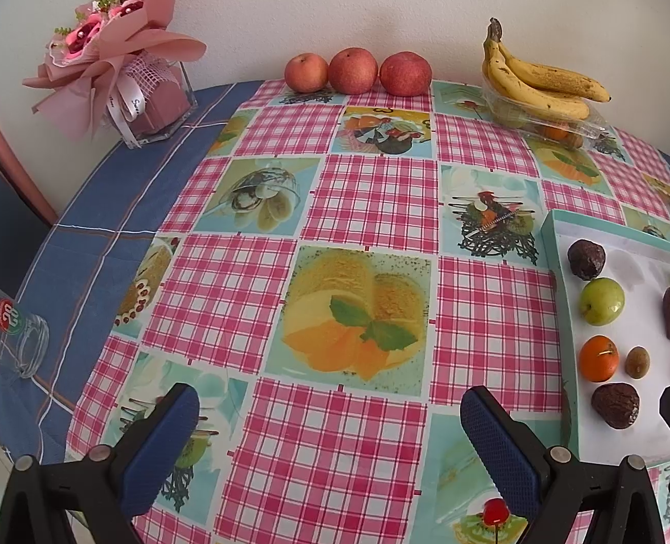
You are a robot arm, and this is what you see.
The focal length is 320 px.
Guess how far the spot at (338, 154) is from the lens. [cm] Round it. Close to 33 cm.
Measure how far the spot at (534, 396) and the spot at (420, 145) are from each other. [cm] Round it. Best guess: 27 cm.
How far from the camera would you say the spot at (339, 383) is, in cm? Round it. Depth: 20 cm.
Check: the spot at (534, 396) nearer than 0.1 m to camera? No
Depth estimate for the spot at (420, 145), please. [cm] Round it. Around 32 cm.
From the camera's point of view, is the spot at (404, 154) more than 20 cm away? Yes
